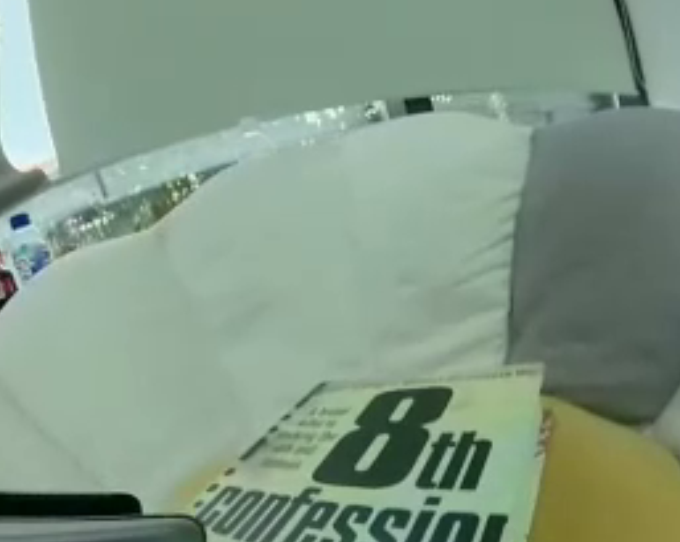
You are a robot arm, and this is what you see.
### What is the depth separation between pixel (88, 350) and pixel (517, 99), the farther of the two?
84.0 centimetres

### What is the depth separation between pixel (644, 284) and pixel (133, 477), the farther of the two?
4.2 centimetres

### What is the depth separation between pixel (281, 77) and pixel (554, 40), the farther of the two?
18.8 centimetres

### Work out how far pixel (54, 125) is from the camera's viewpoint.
76.5 centimetres

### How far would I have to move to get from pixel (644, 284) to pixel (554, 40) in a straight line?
116.5 centimetres

